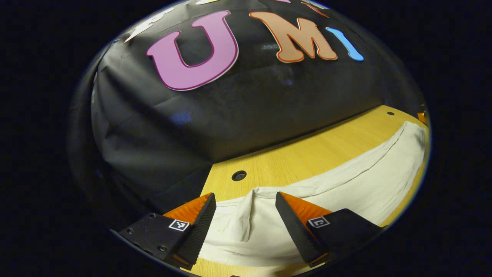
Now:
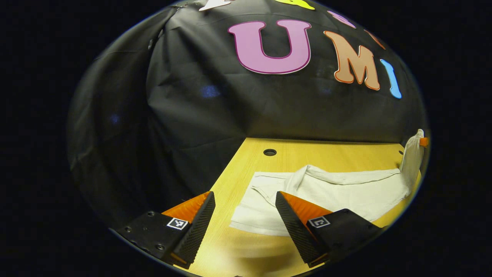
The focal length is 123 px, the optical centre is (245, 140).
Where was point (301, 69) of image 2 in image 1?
[233, 66]
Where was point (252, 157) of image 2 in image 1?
[220, 188]
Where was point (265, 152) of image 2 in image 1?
[234, 177]
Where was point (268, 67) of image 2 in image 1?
[195, 79]
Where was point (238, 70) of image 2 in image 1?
[168, 96]
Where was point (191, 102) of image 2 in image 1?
[139, 147]
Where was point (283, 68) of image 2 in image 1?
[211, 74]
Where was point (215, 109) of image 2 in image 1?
[164, 147]
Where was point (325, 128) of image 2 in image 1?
[294, 123]
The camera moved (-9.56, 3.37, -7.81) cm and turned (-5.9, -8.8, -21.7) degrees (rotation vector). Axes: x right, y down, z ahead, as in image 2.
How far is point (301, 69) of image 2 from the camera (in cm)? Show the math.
Same point in image 1: (233, 66)
Lens distortion: too large to triangulate
Depth by eye ≈ 34.8 cm
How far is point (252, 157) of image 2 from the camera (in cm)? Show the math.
Same point in image 1: (220, 188)
Lens distortion: too large to triangulate
Depth by eye ≈ 45.2 cm
